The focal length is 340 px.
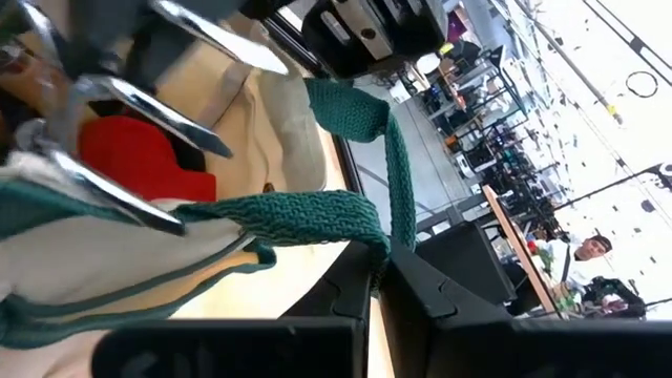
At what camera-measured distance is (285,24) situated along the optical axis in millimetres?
579

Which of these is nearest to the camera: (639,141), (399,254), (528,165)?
(399,254)

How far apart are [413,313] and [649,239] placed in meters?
4.436

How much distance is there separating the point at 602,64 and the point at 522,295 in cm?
314.3

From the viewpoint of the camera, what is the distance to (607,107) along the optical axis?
378.7cm

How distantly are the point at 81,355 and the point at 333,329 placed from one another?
20.0 centimetres

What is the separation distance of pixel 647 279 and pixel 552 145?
5.962 feet

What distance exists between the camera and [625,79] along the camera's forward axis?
3536 mm

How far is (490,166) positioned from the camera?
4.880m

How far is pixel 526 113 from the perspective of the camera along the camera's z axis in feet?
15.379

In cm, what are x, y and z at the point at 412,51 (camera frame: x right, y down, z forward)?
(3.4, -6.3, 15.4)

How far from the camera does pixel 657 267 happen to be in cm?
320.6

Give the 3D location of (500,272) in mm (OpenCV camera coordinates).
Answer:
(986, 491, 2059)

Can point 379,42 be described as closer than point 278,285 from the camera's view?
Yes

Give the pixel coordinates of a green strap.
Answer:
(347, 214)

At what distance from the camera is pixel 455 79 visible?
521.4 centimetres

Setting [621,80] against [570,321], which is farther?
[621,80]

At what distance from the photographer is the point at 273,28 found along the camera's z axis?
540mm
